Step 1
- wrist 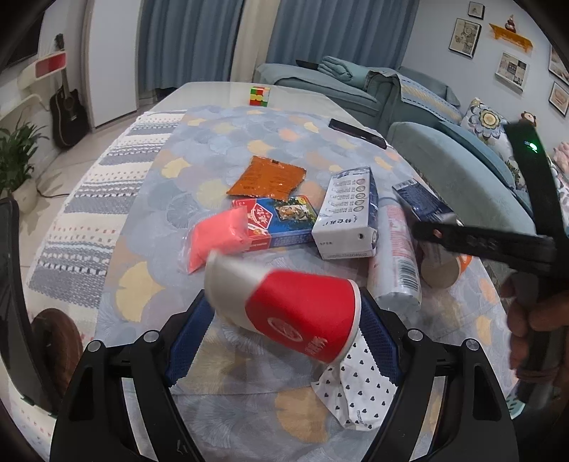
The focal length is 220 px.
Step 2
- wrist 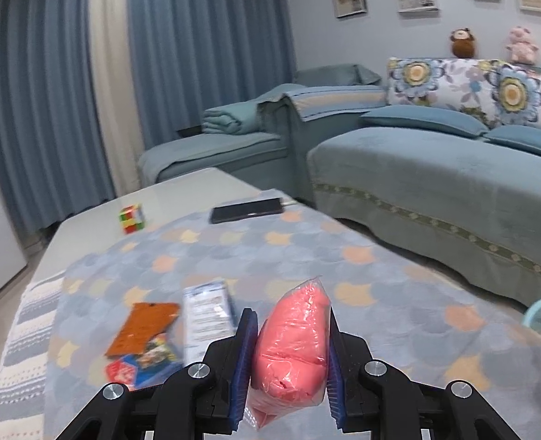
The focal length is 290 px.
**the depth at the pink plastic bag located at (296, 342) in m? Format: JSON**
{"result_m": 0.092}

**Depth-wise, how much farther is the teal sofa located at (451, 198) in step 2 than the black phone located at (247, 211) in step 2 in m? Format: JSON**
{"result_m": 0.149}

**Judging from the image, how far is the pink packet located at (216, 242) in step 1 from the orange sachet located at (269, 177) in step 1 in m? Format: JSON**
{"result_m": 0.142}

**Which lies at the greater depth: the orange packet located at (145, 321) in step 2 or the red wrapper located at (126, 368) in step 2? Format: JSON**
{"result": "orange packet"}

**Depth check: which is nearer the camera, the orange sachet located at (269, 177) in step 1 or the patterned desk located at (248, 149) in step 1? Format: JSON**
{"result": "orange sachet"}

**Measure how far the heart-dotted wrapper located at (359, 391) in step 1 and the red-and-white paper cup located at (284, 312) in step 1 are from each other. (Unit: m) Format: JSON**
{"result_m": 0.107}

